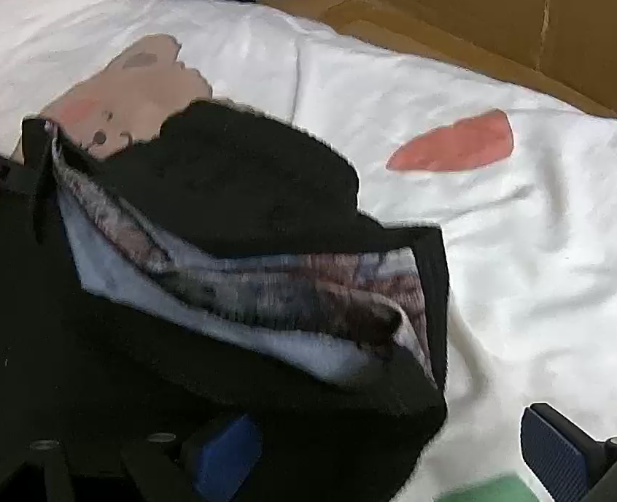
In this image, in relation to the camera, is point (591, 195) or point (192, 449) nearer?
point (192, 449)

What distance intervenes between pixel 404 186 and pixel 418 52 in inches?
7.15

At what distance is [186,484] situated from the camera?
0.078m

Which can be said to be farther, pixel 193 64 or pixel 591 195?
pixel 193 64

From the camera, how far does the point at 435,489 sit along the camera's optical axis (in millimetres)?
197

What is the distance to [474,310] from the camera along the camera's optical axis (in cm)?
24.2

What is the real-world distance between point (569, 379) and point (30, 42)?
0.591 metres

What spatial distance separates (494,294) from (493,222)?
0.045 m

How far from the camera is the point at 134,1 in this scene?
529 millimetres

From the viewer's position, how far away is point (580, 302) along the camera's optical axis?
233 mm

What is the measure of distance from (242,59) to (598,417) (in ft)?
1.162

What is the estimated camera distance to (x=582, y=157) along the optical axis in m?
0.280

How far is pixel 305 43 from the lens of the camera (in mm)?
403

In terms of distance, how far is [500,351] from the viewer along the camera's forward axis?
8.97 inches

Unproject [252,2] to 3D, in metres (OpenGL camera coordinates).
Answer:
(-0.066, 0.258, -0.524)

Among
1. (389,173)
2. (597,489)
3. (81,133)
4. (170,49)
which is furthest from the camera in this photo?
(170,49)

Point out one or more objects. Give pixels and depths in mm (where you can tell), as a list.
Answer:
- black garment (227, 256)
- bedsheet (584, 242): 250 mm

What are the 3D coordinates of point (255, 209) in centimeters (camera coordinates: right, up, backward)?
(-2.3, 1.8, -23.1)
